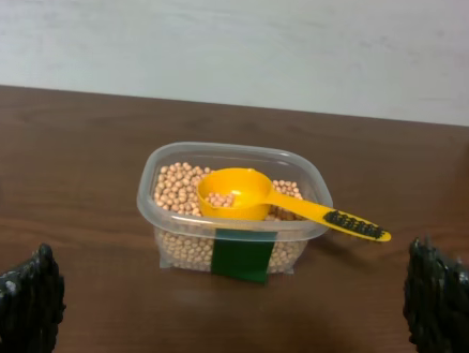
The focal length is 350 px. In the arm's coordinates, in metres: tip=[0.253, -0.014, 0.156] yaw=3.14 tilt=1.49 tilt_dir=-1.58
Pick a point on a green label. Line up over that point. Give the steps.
Green label: pixel (243, 255)
Where the gripper would land: below the picture
Error right in the picture: about 0.025 m
Error up in the picture: about 0.139 m
Picture right, in the arm's axes = (cos(yaw), sin(yaw)) = (cos(3.14), sin(3.14)) = (-1.000, 0.002)
Picture up, in the arm's axes = (-sin(yaw), cos(yaw)) = (-0.002, -1.000)
Move = error right * picture right + error up * picture up = 0.025 * (-1.000, 0.002) + 0.139 * (-0.002, -1.000) = (-0.025, -0.139) m
Goal = tip + move = (0.253, -0.014) + (-0.025, -0.139) = (0.228, -0.153) m
Distance to move = sqrt((-0.025)^2 + (-0.139)^2) = 0.141 m
Lined up to begin with (within 0.02 m)? 0.141 >= 0.02, so no
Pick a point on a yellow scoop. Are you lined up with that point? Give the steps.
Yellow scoop: pixel (236, 191)
Where the gripper would land: below the picture
Error right in the picture: about 0.018 m
Error up in the picture: about 0.205 m
Picture right, in the arm's axes = (cos(yaw), sin(yaw)) = (cos(3.14), sin(3.14)) = (-1.000, 0.002)
Picture up, in the arm's axes = (-sin(yaw), cos(yaw)) = (-0.002, -1.000)
Move = error right * picture right + error up * picture up = 0.018 * (-1.000, 0.002) + 0.205 * (-0.002, -1.000) = (-0.018, -0.205) m
Goal = tip + move = (0.253, -0.014) + (-0.018, -0.205) = (0.235, -0.219) m
Distance to move = sqrt((-0.018)^2 + (-0.205)^2) = 0.206 m
Lined up (within 0.02 m)? 0.206 >= 0.02, so no
